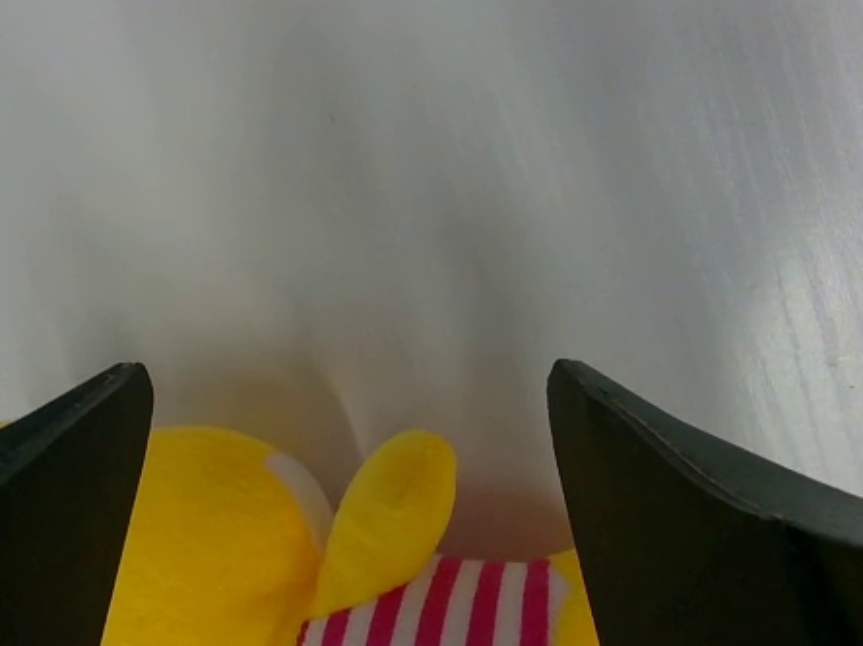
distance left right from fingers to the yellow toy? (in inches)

0.6 in to the left

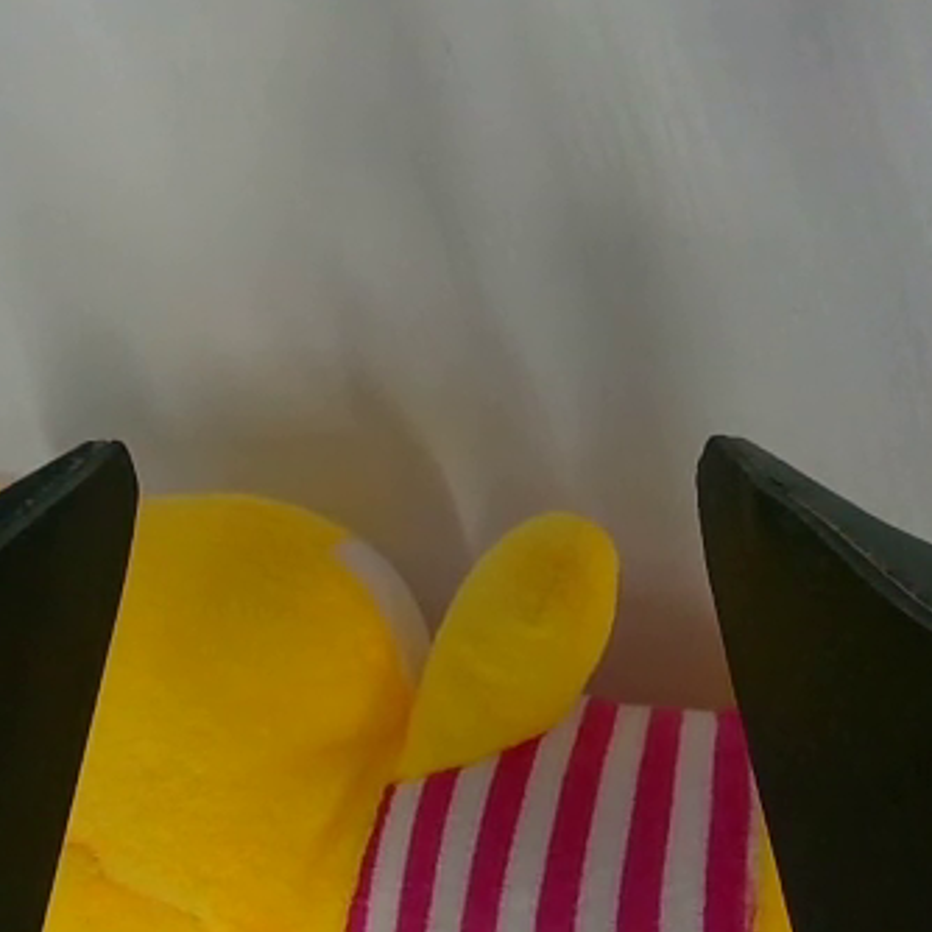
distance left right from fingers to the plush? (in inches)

0.5 in to the left

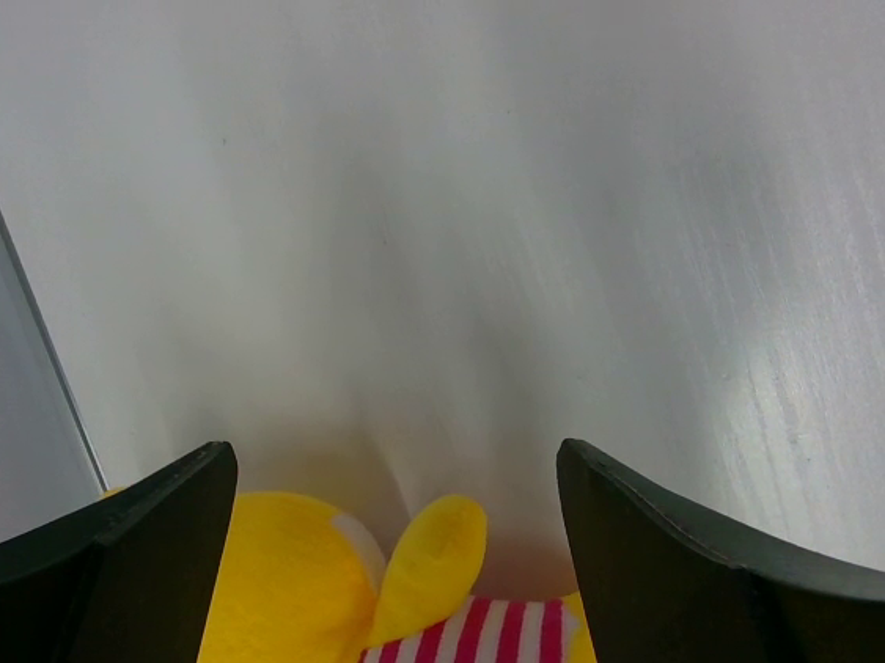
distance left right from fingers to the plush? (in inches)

0.6 in to the left

